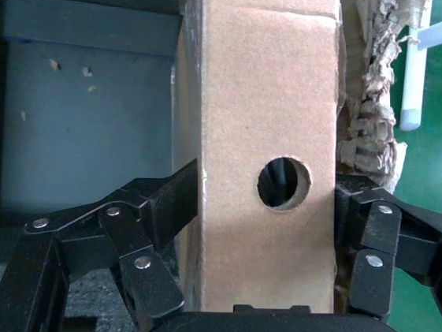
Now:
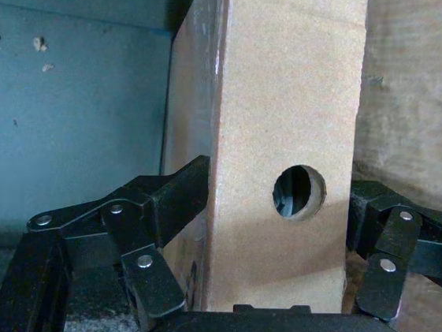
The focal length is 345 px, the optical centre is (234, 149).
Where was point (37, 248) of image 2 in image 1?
on the gripper
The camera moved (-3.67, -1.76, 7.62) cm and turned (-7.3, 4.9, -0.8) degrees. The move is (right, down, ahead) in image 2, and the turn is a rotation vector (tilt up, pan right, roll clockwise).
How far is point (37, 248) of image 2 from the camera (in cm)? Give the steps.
Same point in image 1: it moves with the camera, so can't triangulate
Estimated depth ≈ 9.0 cm
